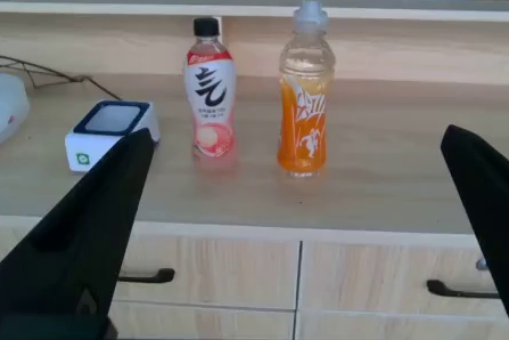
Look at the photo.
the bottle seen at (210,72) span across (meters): 0.059
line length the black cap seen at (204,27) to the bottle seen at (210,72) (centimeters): 5.1
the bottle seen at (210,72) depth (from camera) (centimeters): 43.0
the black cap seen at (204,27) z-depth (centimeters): 42.6
